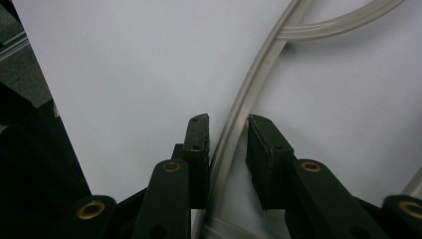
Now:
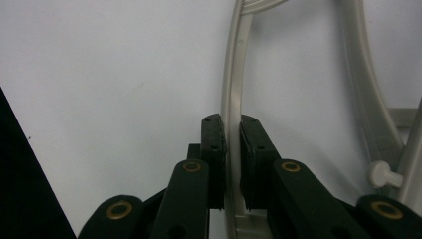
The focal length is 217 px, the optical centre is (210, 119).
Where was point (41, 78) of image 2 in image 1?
[115, 140]
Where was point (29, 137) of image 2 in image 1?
hidden
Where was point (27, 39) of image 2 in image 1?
[102, 97]
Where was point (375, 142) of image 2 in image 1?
out of view
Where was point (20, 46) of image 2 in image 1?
[95, 104]
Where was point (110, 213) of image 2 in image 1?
on the gripper
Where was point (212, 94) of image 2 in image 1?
hidden
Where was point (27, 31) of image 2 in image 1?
[103, 88]
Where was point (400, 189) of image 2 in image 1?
out of view
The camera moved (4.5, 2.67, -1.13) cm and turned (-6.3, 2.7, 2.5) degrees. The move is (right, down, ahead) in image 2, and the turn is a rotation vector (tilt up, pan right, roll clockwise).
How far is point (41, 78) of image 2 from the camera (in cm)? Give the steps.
Match in image 1: (115, 140)
Lens distortion: small
Without the rotation = (115, 140) rotated by (6.3, -2.7, -2.5) degrees = (104, 121)
Disparity in x = 104 - 41 = 63 px
Pixels from centre = 104 - 210 = -106 px
Depth = (focal length * move right - pixels from centre * move ahead) / disparity = (217 * 4.5 - (-106) * (-1.13)) / 63 = (976.5 - 119.78) / 63 = 856.72 / 63 = 13.6 cm
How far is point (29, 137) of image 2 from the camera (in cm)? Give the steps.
Match in image 1: hidden, so can't triangulate
Depth by eye: about 12.5 cm
